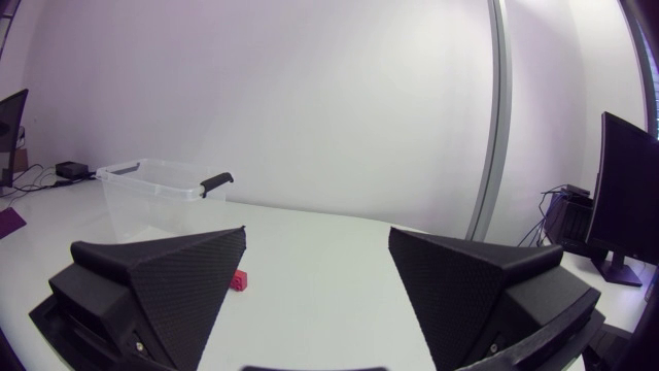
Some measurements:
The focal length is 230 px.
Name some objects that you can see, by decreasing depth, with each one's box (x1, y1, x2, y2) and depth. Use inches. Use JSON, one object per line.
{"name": "red block", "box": [230, 270, 247, 292], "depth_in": 13.9}
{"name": "clear plastic bin", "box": [97, 159, 226, 242], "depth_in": 12.7}

